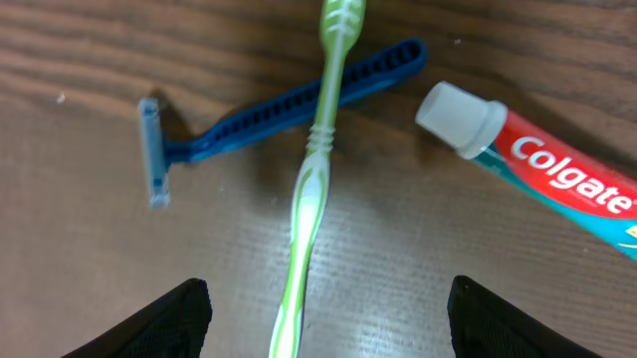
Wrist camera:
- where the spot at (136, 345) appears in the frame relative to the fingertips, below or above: below
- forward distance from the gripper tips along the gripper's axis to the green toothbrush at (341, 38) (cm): 5
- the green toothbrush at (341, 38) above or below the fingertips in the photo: above
